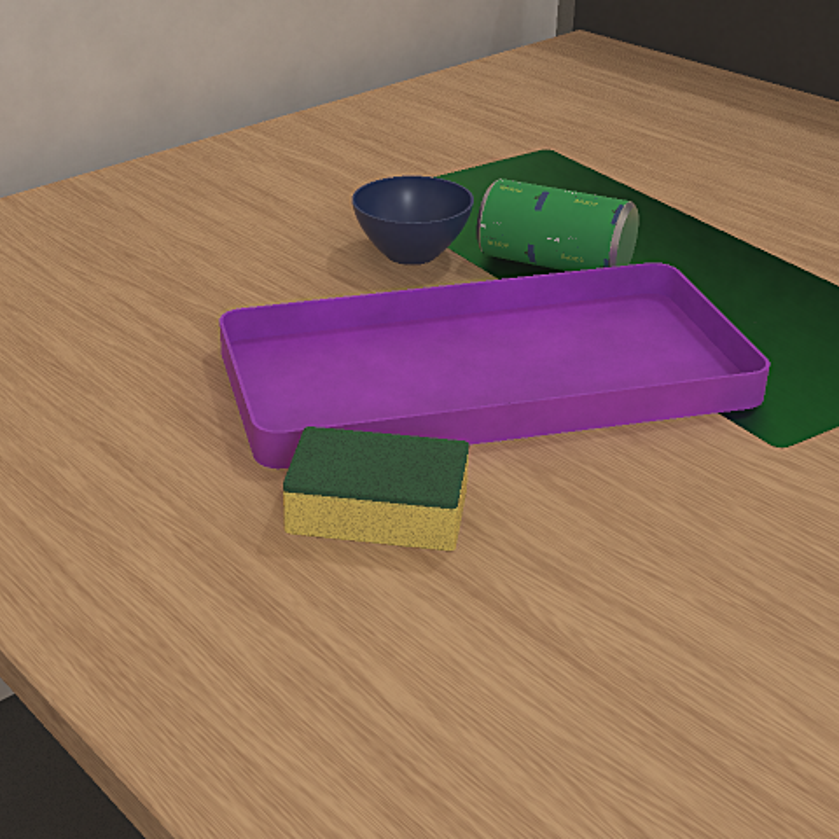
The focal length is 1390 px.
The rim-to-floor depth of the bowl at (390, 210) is 4.8 cm.
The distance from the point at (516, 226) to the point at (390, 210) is 12.9 cm.
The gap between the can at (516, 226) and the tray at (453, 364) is 1.0 cm.
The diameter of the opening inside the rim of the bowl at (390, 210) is 10.0 cm.
